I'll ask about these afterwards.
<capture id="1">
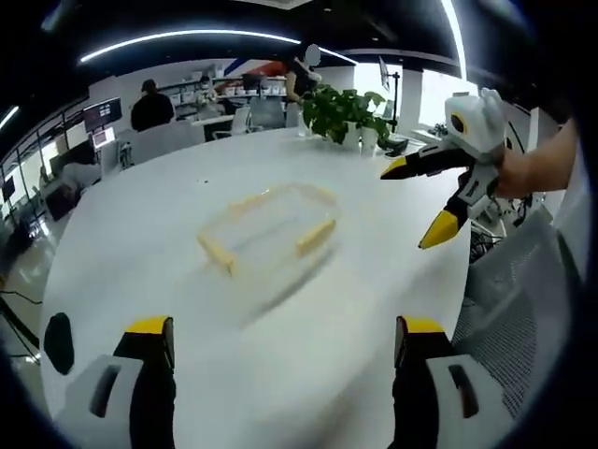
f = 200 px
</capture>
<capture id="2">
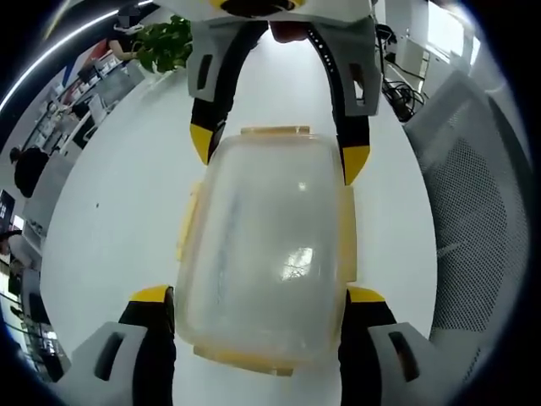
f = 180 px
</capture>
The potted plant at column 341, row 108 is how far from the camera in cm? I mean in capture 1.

Somewhere near 62.7 cm.

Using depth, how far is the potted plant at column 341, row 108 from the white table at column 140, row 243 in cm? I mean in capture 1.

Roughly 74.1 cm in a straight line.

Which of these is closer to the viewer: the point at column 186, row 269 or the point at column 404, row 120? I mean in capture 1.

That would be the point at column 186, row 269.

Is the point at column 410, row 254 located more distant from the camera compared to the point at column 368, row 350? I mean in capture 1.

yes

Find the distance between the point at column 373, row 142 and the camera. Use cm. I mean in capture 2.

Roughly 21.7 cm from the viewpoint.

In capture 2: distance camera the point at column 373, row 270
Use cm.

Approximately 14.9 cm.

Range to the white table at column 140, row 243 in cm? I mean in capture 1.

Maybe 27.6 cm.

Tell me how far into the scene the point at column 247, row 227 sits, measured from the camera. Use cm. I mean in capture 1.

32.2 cm or so.

